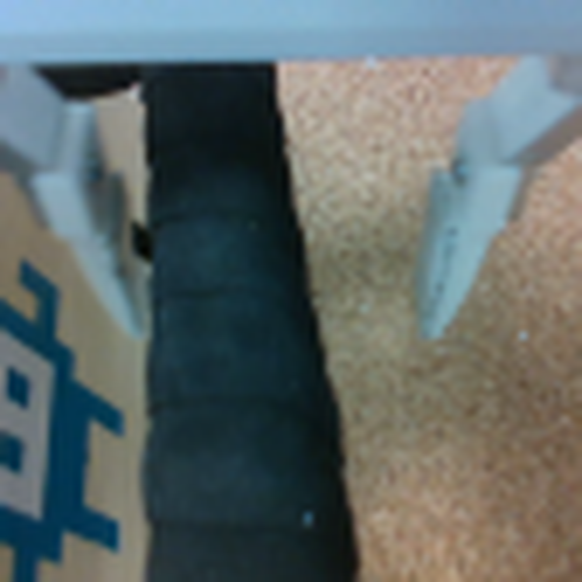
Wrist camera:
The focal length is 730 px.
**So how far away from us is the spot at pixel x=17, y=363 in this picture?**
16.9 centimeters

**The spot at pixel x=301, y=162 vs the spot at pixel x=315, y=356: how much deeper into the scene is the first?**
23.2 centimeters

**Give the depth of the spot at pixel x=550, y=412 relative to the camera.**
25.1 centimeters

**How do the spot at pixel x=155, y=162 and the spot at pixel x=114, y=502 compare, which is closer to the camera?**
the spot at pixel x=155, y=162

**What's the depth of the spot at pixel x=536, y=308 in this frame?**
27.1 centimeters

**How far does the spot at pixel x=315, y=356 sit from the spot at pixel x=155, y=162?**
5.0 centimeters

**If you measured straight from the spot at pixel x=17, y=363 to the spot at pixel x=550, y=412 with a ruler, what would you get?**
17.4 centimeters

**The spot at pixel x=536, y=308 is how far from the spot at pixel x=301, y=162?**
13.2 centimeters

